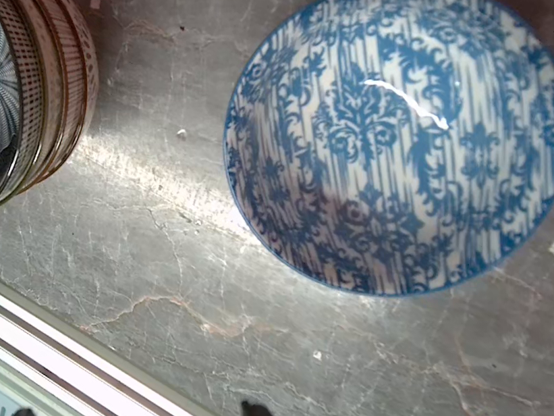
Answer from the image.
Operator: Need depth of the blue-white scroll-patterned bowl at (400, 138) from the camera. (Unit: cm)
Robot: ~24.1 cm
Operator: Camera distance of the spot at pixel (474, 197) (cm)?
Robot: ~22.6 cm
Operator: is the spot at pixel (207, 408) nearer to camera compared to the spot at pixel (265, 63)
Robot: no
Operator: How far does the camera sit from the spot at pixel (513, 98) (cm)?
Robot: ~20.5 cm
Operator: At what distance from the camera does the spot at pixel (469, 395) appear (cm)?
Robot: ~29.4 cm
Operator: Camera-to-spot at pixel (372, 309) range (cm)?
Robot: ~28.3 cm
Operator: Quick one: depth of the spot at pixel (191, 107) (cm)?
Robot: ~25.4 cm
